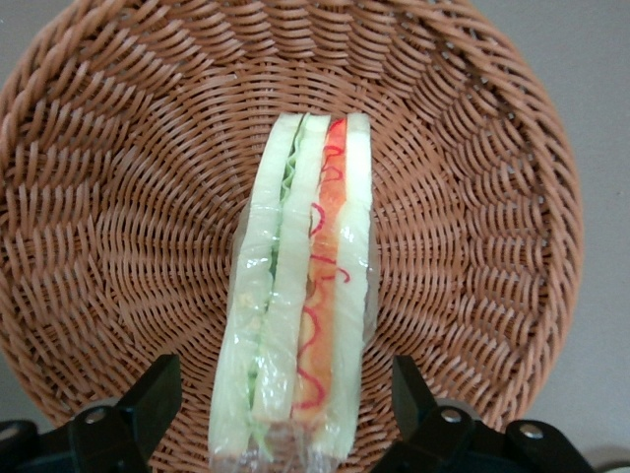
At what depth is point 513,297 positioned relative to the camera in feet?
0.660

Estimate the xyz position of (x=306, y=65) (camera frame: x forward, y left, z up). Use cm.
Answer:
(20.5, 0.6, 9.5)

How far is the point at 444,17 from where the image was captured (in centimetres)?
15.7

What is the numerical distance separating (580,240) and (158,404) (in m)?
0.189

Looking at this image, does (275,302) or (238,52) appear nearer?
(275,302)

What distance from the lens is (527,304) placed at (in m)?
0.193

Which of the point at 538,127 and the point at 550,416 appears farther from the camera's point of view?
the point at 550,416

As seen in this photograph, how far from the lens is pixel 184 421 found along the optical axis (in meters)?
0.236

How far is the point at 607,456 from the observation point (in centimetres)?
26.6

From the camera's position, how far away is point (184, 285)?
231 millimetres

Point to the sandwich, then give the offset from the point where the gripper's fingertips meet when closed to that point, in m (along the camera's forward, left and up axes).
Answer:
(301, 297), offset (-0.027, -0.006, 0.033)

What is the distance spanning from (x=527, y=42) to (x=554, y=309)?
0.486ft

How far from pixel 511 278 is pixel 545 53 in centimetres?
12.9

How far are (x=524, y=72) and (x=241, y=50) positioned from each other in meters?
0.136

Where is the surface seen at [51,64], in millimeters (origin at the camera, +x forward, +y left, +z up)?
(166, 116, 77)

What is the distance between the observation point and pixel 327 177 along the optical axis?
0.535ft

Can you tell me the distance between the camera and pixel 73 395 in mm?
209
